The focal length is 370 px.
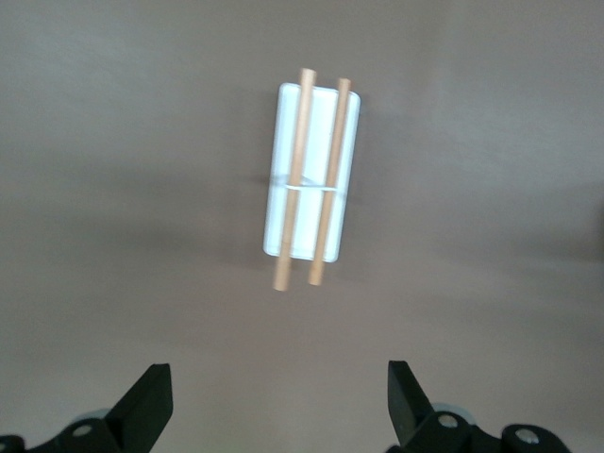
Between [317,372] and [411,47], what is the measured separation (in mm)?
498

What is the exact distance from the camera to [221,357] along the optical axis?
58.2 cm

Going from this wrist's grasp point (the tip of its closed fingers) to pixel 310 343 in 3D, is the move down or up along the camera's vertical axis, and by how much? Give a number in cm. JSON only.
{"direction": "down", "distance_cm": 11.5}

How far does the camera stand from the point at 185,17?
0.472 meters

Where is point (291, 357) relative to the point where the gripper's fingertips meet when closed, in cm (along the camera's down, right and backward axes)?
(14.0, -1.2, -41.8)

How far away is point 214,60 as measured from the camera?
0.484 metres

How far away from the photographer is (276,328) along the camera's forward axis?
571 millimetres

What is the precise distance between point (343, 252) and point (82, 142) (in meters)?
0.401

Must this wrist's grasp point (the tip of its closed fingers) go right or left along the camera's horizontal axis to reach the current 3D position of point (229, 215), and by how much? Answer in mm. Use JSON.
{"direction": "left", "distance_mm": 99}

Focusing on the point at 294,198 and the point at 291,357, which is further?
the point at 291,357

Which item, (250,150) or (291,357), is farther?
(291,357)

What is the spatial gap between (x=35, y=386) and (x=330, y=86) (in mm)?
659

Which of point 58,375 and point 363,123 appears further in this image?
point 58,375

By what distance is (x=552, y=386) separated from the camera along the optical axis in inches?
23.45

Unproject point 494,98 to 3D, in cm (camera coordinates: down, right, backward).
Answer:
(-18.0, 26.0, -49.6)

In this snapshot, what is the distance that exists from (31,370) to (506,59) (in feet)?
2.782

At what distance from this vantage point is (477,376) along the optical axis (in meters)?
0.591

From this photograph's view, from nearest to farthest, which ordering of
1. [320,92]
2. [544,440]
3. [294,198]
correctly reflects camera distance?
[544,440] → [294,198] → [320,92]

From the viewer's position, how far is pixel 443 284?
556 mm

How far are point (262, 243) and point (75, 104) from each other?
12.60 inches

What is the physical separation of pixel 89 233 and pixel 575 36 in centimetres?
72.4

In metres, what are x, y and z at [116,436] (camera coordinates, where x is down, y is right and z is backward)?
(0.062, -0.057, -0.110)

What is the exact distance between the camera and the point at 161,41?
47.8 centimetres

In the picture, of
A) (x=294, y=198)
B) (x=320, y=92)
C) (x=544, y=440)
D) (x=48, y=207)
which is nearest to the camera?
(x=544, y=440)

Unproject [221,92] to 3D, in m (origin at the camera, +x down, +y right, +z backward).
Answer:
(-0.186, -0.113, -0.493)

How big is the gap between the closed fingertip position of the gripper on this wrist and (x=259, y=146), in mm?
392

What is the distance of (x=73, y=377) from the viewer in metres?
0.587
